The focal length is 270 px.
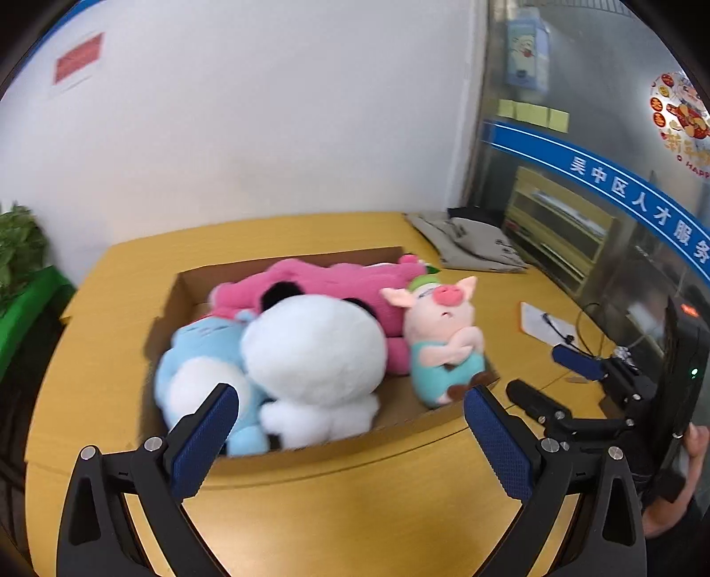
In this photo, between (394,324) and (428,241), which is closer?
(394,324)

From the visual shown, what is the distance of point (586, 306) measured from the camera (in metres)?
0.619

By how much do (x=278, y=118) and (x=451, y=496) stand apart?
952 mm

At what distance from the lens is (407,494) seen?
26.9cm

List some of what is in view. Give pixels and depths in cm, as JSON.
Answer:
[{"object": "folded grey cloth bag", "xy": [470, 245], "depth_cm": 70.3}, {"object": "pig plush", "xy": [439, 327], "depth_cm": 32.1}, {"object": "pink plush", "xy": [337, 284], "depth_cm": 40.4}, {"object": "blue plush", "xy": [195, 354], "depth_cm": 27.6}, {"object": "shallow cardboard box", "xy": [186, 284], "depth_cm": 44.8}, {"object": "big white panda plush", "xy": [315, 345], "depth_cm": 25.6}]

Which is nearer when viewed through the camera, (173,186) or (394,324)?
(394,324)

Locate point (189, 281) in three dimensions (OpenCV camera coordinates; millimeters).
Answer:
(-303, -46, 447)

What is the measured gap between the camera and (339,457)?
304mm

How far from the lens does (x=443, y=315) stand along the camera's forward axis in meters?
0.324

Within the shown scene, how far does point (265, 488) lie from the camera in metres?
0.260

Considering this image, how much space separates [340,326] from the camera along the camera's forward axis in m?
0.275

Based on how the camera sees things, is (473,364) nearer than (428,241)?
Yes

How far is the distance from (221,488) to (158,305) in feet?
1.347

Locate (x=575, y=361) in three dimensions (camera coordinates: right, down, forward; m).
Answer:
(0.203, 0.050, 0.183)

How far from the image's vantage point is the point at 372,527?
0.235 meters

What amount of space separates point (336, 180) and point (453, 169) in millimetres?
477

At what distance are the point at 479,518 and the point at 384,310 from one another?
1.057 feet

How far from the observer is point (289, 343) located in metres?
0.256
